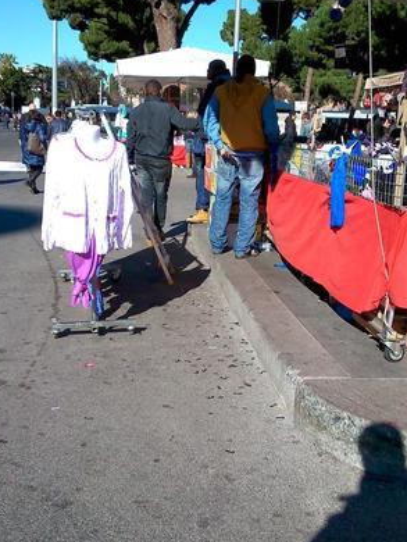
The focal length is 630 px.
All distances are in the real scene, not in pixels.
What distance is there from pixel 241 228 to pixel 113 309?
5.88 ft

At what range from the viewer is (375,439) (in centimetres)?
311

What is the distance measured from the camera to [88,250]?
4.70m

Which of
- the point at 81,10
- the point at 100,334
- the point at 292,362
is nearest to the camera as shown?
the point at 292,362

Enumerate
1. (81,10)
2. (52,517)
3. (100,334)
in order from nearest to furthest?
(52,517), (100,334), (81,10)

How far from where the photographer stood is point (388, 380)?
3707 mm

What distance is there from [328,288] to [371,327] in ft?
1.72

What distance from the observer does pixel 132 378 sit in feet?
14.0

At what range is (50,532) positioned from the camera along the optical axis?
265cm

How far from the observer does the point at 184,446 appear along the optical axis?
11.1ft

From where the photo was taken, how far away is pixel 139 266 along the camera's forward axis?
7.34m

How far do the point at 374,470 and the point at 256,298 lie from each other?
2.41 metres

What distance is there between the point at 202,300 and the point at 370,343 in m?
2.04

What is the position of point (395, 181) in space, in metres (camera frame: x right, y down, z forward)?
(1.26, -0.59, 4.14)

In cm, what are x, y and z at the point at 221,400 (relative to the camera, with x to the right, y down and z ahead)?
(11, 80, 395)

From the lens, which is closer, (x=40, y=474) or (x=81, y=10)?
(x=40, y=474)

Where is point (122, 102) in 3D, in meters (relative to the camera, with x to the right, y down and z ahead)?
(-4.20, -8.80, 32.77)

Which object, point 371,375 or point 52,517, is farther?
point 371,375

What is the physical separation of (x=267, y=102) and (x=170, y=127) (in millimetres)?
1128

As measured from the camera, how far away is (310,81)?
31.1 metres

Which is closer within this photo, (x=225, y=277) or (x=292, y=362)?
(x=292, y=362)

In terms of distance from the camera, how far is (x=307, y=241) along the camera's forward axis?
17.8 ft

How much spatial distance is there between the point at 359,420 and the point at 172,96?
8656 mm
